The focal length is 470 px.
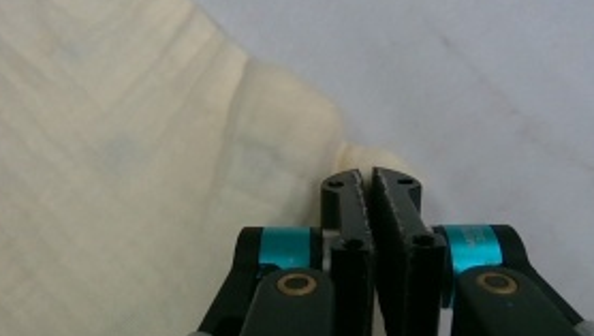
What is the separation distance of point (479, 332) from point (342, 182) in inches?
1.81

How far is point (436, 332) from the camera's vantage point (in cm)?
7.6

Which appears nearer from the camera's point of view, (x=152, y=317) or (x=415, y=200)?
(x=415, y=200)

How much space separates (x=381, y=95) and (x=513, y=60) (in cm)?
4.1

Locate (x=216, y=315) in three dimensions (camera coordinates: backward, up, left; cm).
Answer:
(-7.1, -2.3, 1.2)

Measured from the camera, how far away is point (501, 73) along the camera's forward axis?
0.447 ft

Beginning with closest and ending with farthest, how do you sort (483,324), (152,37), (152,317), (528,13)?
1. (483,324)
2. (152,317)
3. (528,13)
4. (152,37)

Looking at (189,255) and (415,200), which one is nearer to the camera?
(415,200)

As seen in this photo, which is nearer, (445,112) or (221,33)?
(445,112)

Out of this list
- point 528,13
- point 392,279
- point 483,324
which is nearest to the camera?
point 483,324

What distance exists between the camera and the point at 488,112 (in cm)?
13.1

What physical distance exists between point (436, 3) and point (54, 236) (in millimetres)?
138

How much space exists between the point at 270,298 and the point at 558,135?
10.1 centimetres

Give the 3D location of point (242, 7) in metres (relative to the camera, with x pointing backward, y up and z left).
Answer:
(-0.163, 0.055, 0.018)

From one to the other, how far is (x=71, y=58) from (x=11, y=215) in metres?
0.057

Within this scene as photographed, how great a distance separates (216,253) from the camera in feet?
0.414

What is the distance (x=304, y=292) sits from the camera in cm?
6.6

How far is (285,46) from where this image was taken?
15.3cm

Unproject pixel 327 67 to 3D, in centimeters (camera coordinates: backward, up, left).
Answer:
(-14.7, 3.1, -1.0)

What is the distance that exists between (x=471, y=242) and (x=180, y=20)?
0.421 feet

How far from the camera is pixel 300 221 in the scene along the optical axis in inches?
4.39

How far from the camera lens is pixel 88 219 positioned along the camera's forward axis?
137mm

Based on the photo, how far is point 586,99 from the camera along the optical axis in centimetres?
12.8
